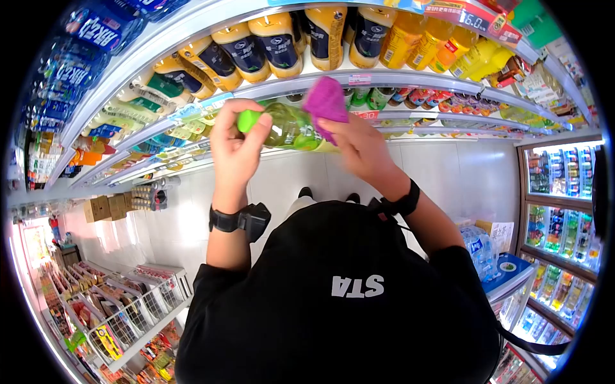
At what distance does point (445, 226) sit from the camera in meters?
0.310

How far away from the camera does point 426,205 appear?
317mm

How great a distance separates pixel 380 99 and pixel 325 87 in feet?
1.157

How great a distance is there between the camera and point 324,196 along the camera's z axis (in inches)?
54.34

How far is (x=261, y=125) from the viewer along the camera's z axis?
0.208 m

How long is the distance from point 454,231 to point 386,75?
0.366m

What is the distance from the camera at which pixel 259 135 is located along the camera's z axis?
0.210 meters

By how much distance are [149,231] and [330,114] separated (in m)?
2.136

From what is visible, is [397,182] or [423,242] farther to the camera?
[423,242]

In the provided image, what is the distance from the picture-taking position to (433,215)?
315 millimetres

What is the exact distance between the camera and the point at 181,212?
4.954 feet

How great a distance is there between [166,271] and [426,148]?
236.6 centimetres

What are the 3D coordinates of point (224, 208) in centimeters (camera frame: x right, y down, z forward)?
(-12.3, 2.2, 27.2)

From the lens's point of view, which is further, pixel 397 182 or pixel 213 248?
pixel 213 248

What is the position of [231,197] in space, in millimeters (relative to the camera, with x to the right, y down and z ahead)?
(-108, 5, 263)

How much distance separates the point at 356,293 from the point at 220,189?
8.65 inches

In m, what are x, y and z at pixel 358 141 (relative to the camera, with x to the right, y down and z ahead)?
(0.069, -0.072, 0.261)

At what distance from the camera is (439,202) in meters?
1.296

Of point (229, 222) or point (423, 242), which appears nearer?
point (229, 222)

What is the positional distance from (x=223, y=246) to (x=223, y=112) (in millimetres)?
232

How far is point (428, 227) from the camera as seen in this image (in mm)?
326
